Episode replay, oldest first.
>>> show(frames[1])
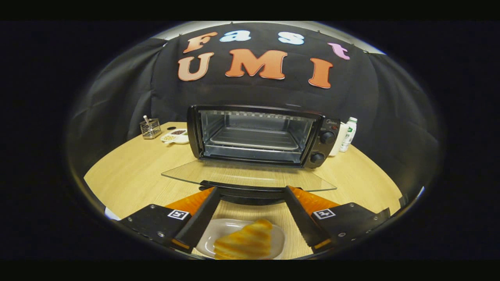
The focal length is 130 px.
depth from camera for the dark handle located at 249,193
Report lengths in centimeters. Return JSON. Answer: {"result_cm": 16.4}
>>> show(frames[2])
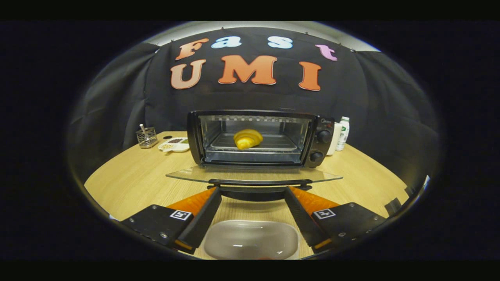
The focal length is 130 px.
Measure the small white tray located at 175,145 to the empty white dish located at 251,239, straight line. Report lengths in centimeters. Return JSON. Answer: {"result_cm": 50.3}
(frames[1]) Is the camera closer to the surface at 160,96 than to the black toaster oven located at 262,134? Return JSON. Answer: {"result": false}
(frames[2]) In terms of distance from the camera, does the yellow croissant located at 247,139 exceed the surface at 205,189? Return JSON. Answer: {"result": true}
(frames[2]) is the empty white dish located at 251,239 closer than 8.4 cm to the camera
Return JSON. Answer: {"result": false}
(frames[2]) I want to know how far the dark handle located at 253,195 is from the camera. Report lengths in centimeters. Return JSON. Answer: {"result_cm": 14.2}
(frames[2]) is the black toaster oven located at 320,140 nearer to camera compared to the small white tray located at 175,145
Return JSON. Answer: {"result": true}
